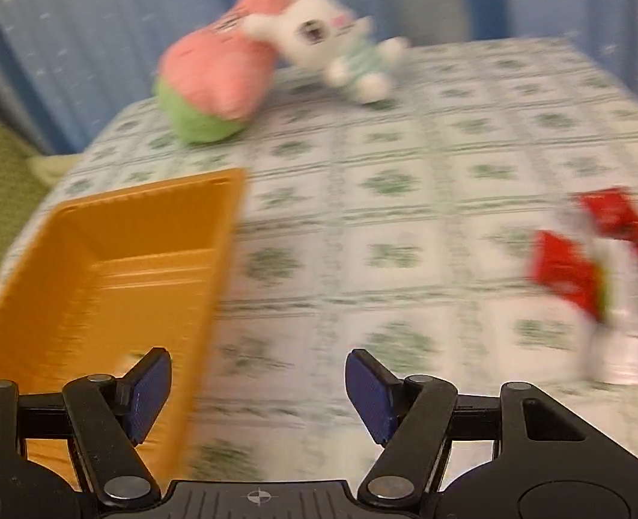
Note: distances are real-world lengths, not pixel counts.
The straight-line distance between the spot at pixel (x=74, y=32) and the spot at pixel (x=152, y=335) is 993 millimetres.
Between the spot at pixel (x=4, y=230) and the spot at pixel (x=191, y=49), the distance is 890 millimetres.
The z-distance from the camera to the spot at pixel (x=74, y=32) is 921 millimetres.
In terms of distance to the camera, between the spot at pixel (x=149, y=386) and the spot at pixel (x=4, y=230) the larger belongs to the spot at pixel (x=4, y=230).
